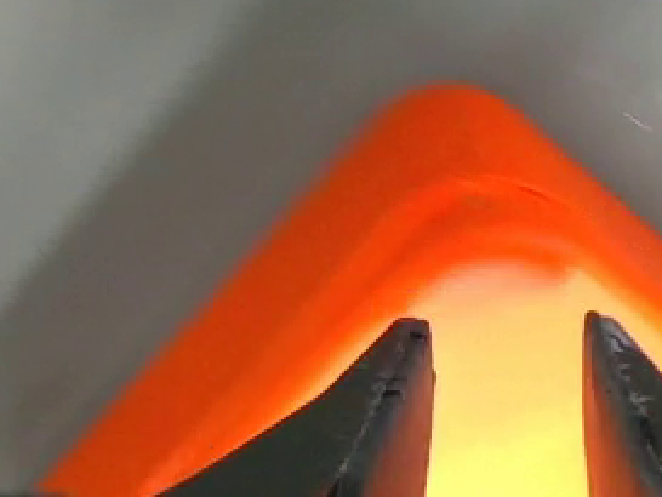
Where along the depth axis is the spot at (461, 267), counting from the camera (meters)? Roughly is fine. about 0.16 meters
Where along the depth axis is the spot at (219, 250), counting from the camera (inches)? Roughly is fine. about 9 inches
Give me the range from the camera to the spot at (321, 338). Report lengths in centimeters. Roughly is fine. about 17 centimeters
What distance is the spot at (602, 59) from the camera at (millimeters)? about 210 millimeters
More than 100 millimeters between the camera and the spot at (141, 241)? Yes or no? yes
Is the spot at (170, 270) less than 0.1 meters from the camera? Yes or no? no
